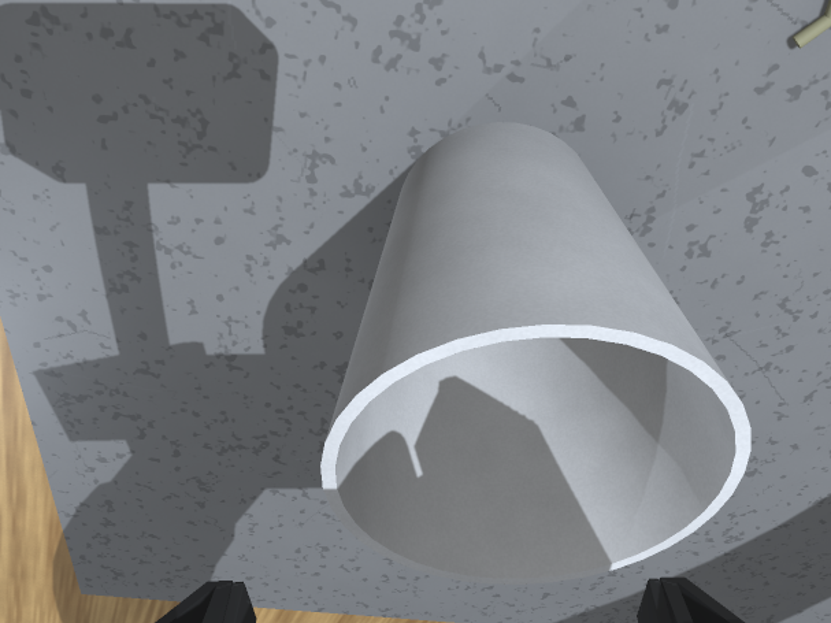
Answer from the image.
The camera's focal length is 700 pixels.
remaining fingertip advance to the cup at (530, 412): 0.087 meters.
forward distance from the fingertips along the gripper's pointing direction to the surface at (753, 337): 0.144 meters.
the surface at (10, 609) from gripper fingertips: 0.402 meters.
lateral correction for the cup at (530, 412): Right.
